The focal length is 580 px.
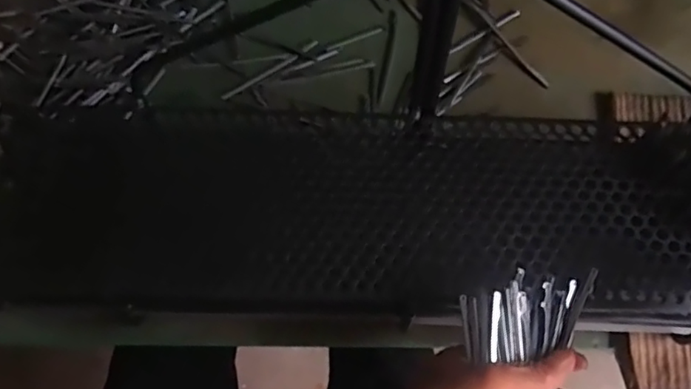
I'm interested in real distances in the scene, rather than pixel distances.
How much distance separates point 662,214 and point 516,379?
0.169 m

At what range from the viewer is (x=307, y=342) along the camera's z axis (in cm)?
45.6

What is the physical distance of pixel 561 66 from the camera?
0.533 metres

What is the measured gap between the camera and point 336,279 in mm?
375

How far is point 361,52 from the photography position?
54.6 centimetres

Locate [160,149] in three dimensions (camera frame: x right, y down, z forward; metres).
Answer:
(-0.133, -0.031, 0.431)

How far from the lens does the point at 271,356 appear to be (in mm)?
1015

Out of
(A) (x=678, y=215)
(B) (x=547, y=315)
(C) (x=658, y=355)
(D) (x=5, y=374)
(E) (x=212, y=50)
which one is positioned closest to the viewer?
(B) (x=547, y=315)

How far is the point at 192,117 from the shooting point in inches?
17.18

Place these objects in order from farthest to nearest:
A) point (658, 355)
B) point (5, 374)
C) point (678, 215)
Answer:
point (5, 374), point (658, 355), point (678, 215)

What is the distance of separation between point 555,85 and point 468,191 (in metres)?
0.193

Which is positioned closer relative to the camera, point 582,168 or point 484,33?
point 582,168

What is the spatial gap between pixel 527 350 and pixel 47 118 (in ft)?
1.369

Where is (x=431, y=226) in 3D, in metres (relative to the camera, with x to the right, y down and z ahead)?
(0.059, 0.022, 0.389)

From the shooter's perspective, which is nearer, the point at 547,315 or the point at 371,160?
the point at 547,315

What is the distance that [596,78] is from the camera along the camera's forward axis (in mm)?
527

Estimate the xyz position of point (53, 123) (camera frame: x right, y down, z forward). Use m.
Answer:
(-0.237, -0.056, 0.492)

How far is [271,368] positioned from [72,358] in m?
0.427

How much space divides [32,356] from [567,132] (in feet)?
3.556

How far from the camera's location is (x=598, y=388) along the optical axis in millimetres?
960

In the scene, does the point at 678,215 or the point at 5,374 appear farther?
the point at 5,374

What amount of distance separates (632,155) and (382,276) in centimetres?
19.8

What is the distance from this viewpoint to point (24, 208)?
45.0cm
